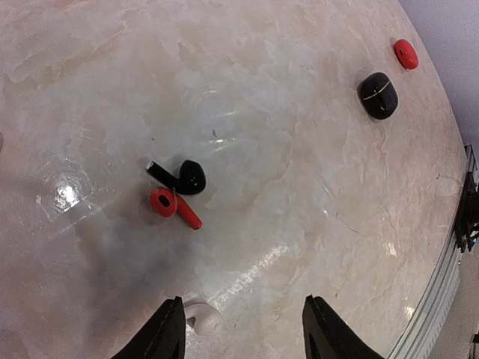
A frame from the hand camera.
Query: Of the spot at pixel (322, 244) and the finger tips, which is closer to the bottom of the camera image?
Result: The finger tips are nearer the bottom of the camera image than the spot at pixel (322, 244).
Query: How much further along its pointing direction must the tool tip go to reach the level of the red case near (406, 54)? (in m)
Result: 0.285m or so.
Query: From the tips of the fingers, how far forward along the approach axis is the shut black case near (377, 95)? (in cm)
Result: 17.2cm forward.
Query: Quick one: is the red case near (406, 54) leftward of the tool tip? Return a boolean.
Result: False
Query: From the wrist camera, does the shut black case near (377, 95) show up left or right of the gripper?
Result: That's right.
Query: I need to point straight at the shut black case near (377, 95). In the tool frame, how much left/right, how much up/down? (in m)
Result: The gripper should go 0.131m right and 0.062m up.
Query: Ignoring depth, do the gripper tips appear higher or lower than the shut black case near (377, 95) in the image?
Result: The gripper tips are lower in the image.
